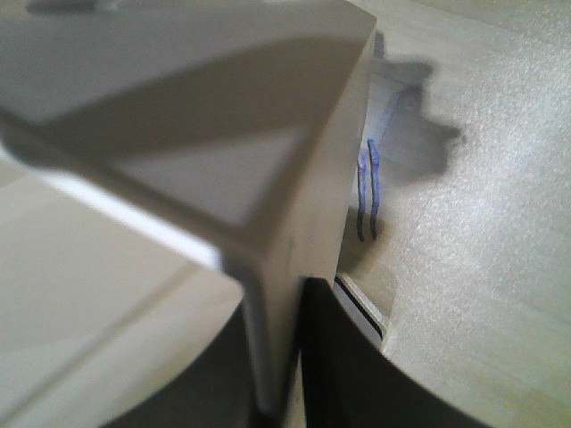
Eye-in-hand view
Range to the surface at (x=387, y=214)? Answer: 78.8cm.
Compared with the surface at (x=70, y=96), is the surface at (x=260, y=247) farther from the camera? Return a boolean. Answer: False
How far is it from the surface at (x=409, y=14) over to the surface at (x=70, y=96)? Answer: 75.8cm.
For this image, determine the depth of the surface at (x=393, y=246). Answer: 78.9cm.
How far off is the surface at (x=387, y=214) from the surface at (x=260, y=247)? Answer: 74.5cm.
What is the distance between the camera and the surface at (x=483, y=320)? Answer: 74.6cm.
